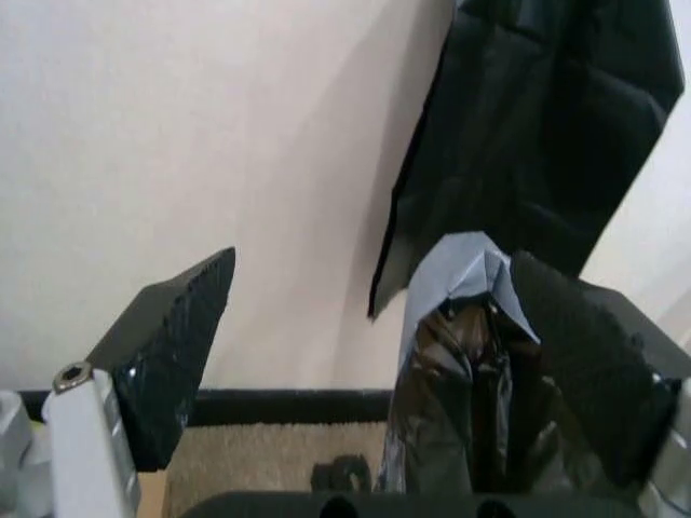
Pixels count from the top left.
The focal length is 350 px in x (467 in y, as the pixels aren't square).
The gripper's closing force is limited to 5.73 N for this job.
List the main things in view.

Gripper fingers, black plastic sheets, wall, carpet

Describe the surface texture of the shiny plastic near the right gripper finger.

It is glossy and crinkled, with bright reflections along its folds.

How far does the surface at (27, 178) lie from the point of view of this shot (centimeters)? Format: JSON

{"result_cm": 31.1}

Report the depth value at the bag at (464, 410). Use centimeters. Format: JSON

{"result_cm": 23.9}

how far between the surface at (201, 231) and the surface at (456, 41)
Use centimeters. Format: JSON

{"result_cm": 28.3}

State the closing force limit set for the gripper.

The gripper's closing force is limited to 5.73 N.

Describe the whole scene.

A gripper with two dark fingers reaches toward a pale wall above a beige carpeted floor. Shiny black plastic with a grey edge is by the right finger, and another dark sheet of material hangs above it. A black strip runs along the bottom of the wall.

